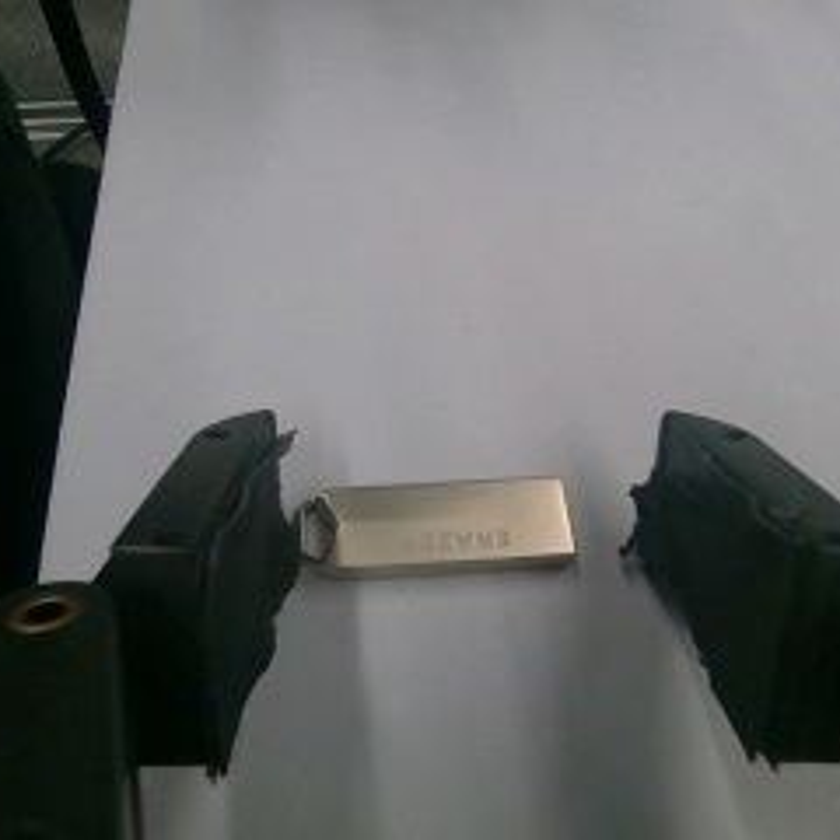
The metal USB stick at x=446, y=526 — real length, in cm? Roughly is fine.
4 cm.
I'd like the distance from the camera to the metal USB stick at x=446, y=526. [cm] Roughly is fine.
11 cm.
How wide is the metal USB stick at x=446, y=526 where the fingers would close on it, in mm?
12 mm.
